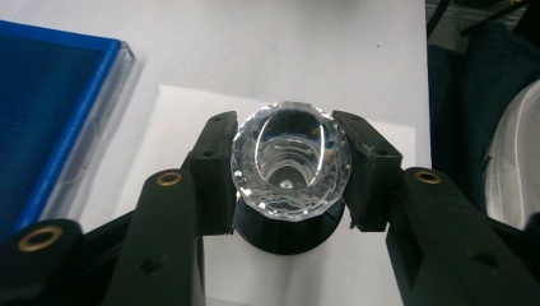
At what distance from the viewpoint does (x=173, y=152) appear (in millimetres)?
149

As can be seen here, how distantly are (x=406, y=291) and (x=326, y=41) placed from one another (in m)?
0.153

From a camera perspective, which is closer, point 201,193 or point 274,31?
point 201,193

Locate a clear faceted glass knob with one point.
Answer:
(291, 167)

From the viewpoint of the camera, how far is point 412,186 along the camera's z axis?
0.073 metres

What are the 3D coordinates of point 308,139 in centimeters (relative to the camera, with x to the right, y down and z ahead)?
(1.4, -0.5, 9.9)

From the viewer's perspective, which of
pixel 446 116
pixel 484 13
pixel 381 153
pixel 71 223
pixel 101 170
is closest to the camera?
pixel 71 223

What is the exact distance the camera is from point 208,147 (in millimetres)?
86

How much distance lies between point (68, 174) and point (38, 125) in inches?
1.20

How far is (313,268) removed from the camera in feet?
0.425

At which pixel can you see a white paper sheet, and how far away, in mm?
(355, 264), 131 mm

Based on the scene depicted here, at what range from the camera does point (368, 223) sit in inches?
3.43

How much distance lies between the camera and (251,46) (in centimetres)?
17.6

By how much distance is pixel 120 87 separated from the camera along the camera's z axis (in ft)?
0.523

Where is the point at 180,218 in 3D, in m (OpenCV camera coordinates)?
(-0.020, 0.015, 0.063)

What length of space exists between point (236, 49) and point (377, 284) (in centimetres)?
15.3

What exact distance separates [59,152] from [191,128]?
6.4cm

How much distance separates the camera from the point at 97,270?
0.063 m

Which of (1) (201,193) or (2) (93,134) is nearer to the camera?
(1) (201,193)
